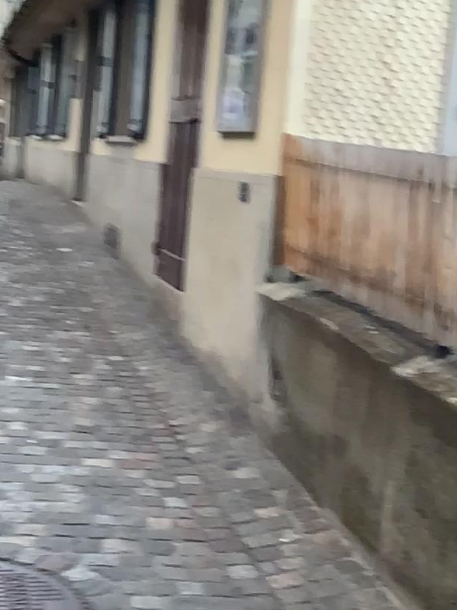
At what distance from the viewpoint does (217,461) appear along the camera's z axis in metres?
4.56

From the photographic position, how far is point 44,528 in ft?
12.3

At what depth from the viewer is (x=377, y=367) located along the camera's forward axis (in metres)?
3.69

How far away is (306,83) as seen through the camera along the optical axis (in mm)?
4854

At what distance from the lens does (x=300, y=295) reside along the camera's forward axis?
4590mm

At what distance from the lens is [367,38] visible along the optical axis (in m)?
4.92

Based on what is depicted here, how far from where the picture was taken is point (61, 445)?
181 inches

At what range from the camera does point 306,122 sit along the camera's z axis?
4871 mm

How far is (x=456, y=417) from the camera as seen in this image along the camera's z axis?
312 centimetres
